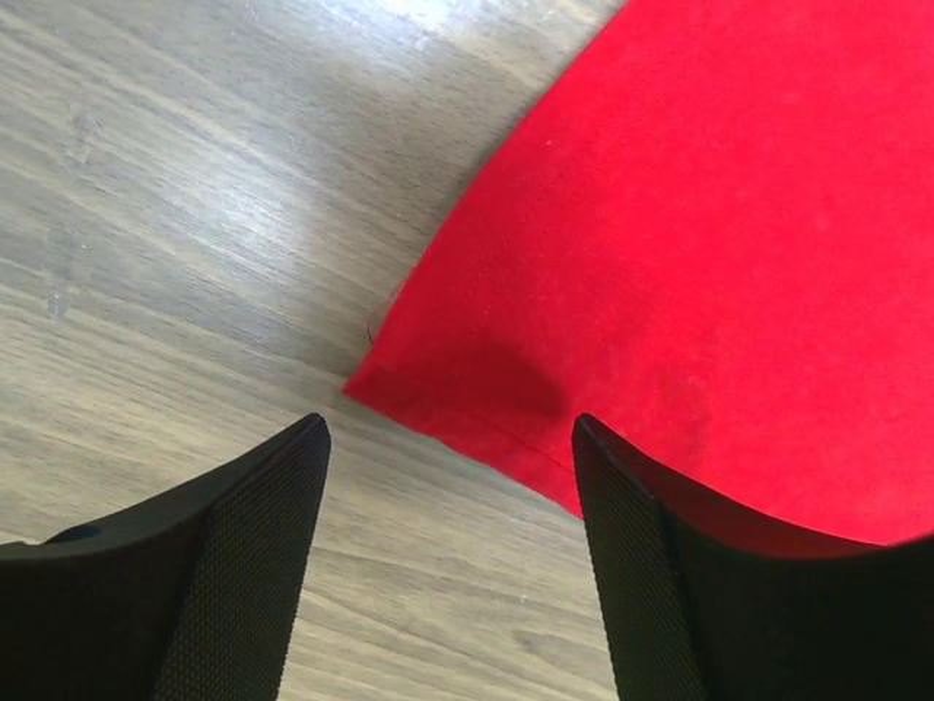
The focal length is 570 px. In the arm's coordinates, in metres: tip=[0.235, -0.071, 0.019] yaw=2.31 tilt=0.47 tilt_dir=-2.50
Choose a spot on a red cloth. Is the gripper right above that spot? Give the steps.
Red cloth: pixel (689, 259)
Going straight down, the gripper lands at: (445, 410)
Gap right in the image ≈ 0.062 m
Gap up in the image ≈ 0.042 m
Image right, in the arm's axes = (cos(yaw), sin(yaw)) = (cos(2.31), sin(2.31)) = (-0.674, 0.739)
Image up, in the arm's axes = (-sin(yaw), cos(yaw)) = (-0.739, -0.674)
Move = gap right × image right + gap up × image up = 0.062 × (-0.674, 0.739) + 0.042 × (-0.739, -0.674) = (-0.073, 0.018) m
New position = tip + move = (0.235, -0.071) + (-0.073, 0.018) = (0.162, -0.053) m
Length of the move = √((-0.073)² + 0.018²) = 0.075 m
Lined up (within 0.02 m)? 0.075 ≥ 0.02, so no
